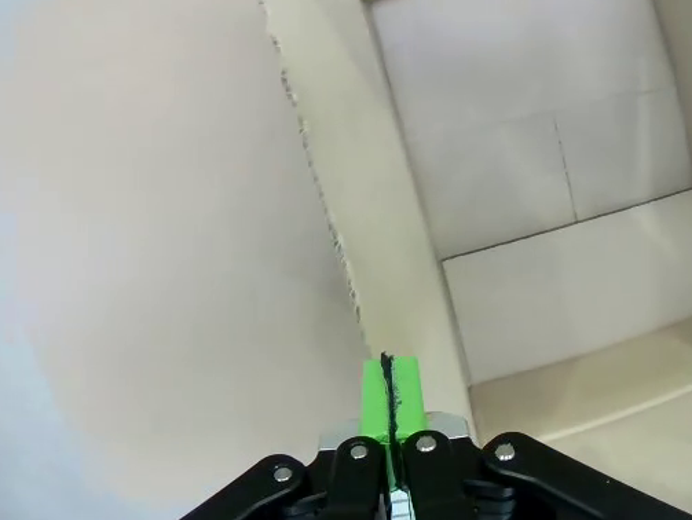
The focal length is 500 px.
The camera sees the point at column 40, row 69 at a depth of 418 mm.
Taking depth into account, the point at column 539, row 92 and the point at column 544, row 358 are 233 mm apart.
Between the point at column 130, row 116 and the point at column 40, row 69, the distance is 130 mm.
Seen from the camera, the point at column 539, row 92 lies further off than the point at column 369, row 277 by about 158 mm.
